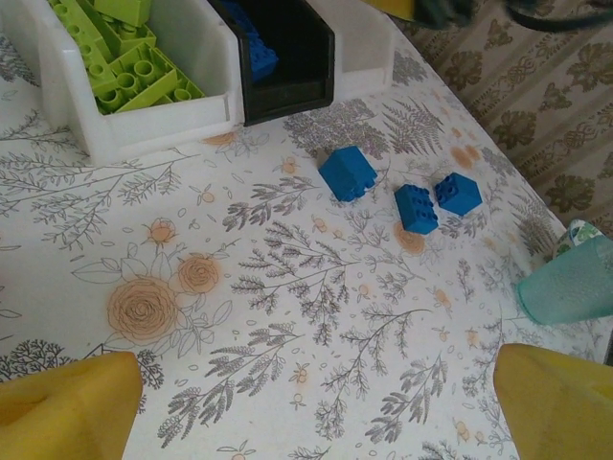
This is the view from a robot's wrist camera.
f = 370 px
Gripper direction (vertical, image) to get away from the black container at (290, 28): down.
Of the teal cup at (569, 289) and the blue lego at (348, 172), the object with the larger distance to the gripper's fingertips is the teal cup.
The sideways direction that takes the gripper toward the black container at (290, 28) is left.
The vertical direction in the picture that takes the teal cup at (569, 289) to the blue brick at (416, 208) is up.
From the camera's view, the hand is located, with respect to the blue brick at (416, 208), on the left.
